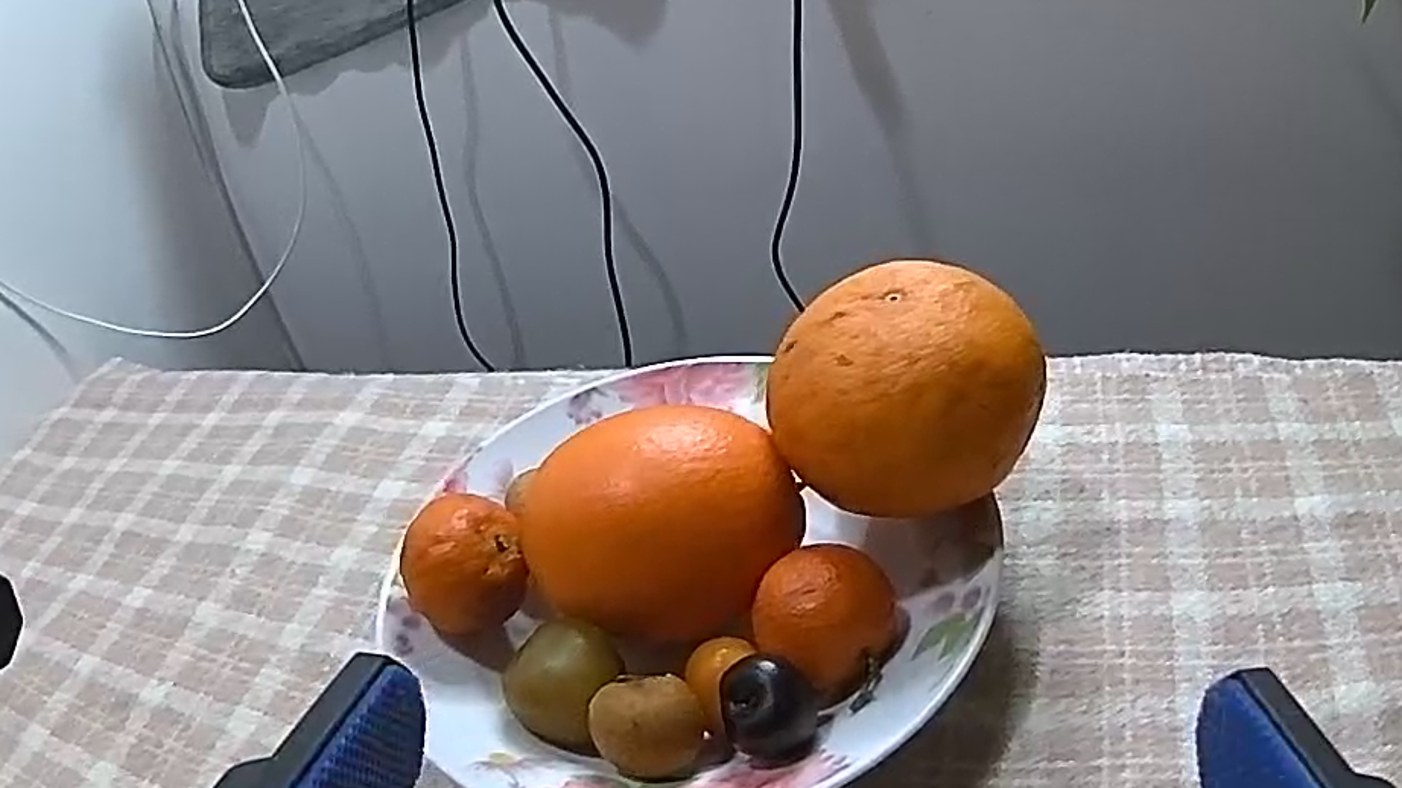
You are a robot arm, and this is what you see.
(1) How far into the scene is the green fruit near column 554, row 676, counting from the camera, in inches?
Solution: 8.6 inches
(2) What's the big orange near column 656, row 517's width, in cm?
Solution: 7.4 centimetres
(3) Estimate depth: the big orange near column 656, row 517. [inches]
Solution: 8.9 inches
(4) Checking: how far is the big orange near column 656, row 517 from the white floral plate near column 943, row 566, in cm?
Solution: 7.8 centimetres
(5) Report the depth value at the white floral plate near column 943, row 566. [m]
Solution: 0.247 metres
